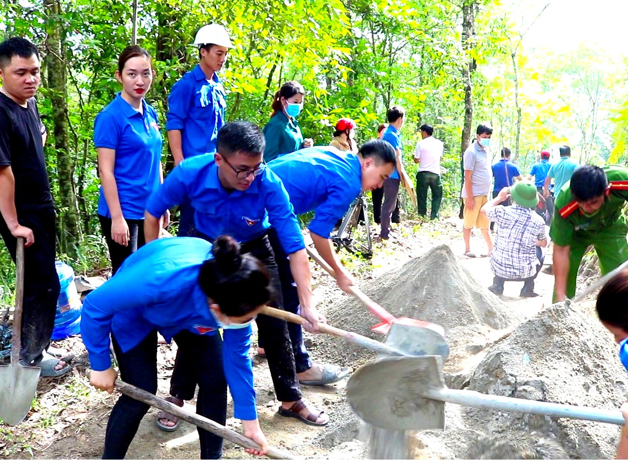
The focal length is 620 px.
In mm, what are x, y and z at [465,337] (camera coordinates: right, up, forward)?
(1159, -778, 4715)

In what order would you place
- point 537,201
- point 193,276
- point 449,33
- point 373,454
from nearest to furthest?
point 193,276
point 373,454
point 537,201
point 449,33

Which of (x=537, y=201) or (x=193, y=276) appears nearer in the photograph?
(x=193, y=276)

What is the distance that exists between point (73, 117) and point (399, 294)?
4.39 metres

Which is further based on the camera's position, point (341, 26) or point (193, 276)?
point (341, 26)

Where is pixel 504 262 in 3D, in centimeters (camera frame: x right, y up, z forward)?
(200, -28, 647)

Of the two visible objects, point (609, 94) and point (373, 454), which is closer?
point (373, 454)

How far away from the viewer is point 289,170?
3637 mm

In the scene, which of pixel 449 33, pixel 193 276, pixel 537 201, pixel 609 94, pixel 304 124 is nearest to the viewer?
pixel 193 276

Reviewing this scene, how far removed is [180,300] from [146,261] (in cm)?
19

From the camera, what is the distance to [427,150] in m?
10.7

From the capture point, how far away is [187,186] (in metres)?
3.06

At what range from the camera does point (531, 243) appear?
6.32 metres

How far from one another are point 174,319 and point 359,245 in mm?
5736

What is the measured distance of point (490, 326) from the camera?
5015 millimetres

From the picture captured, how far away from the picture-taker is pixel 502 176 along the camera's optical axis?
10817 millimetres

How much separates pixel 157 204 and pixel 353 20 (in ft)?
35.7

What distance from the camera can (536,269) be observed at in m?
6.56

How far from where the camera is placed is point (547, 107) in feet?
83.2

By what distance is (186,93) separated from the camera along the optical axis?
408 centimetres

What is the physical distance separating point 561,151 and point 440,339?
6830 millimetres

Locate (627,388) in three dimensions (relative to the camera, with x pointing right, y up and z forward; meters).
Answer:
(1.67, -0.81, 3.29)

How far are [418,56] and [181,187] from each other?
49.6ft
